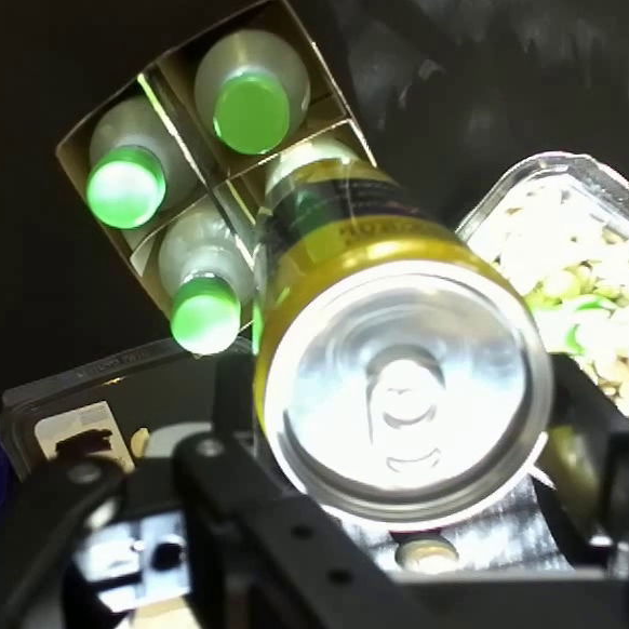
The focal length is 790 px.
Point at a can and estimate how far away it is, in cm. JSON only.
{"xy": [403, 384], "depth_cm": 14.9}
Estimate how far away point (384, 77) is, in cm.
42.4
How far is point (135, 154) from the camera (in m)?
0.276
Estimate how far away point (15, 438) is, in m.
0.501
